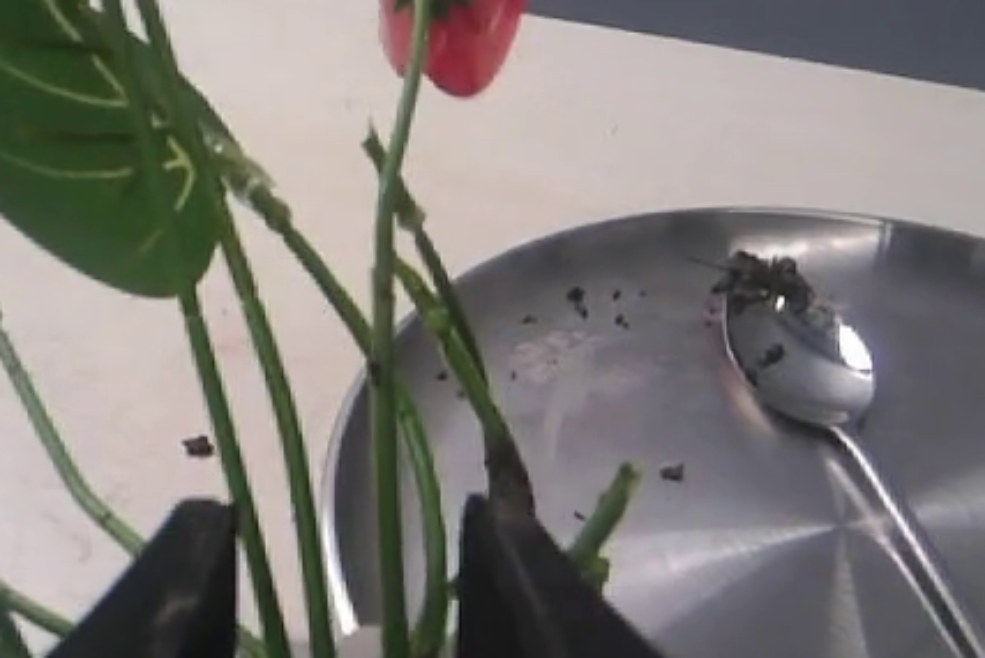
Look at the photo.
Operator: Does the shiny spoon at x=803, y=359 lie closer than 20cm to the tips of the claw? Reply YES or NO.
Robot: NO
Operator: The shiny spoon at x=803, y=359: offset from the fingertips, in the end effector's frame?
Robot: right: 13.1cm / down: 6.5cm / forward: 19.6cm
